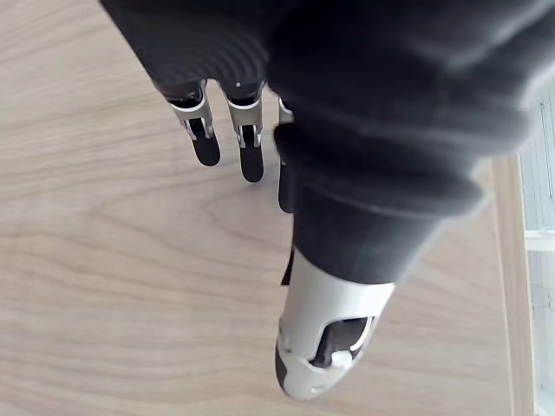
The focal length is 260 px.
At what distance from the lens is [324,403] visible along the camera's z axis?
16.0 cm

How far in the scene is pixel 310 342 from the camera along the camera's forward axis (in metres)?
0.080

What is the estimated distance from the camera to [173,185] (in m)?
0.202

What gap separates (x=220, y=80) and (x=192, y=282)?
0.498ft

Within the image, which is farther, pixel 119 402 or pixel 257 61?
pixel 119 402

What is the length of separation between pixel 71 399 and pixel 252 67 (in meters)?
0.278

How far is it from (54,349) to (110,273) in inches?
3.29

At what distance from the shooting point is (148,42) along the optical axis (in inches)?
2.64

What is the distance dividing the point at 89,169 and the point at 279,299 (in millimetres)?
192

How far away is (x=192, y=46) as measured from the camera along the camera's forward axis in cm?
6.6

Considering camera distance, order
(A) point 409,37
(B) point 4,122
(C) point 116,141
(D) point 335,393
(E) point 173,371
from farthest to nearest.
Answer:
(B) point 4,122 → (C) point 116,141 → (E) point 173,371 → (D) point 335,393 → (A) point 409,37

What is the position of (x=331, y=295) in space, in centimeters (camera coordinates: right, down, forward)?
(1.2, 2.1, 6.9)

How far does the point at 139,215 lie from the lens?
207mm

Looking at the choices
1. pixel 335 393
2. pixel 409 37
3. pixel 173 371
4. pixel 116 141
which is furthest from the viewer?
pixel 116 141

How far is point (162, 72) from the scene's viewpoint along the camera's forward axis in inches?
3.11

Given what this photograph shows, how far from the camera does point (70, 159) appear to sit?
0.226m

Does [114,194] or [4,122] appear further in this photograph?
[4,122]

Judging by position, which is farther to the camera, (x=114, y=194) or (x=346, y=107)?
(x=114, y=194)

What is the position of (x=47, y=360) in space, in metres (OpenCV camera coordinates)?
(-0.195, 0.119, 0.213)

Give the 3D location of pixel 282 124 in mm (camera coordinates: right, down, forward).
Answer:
(-1, -24, 71)

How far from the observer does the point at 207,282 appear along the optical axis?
0.189m

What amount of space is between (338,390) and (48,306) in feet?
0.773

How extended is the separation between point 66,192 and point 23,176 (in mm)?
57
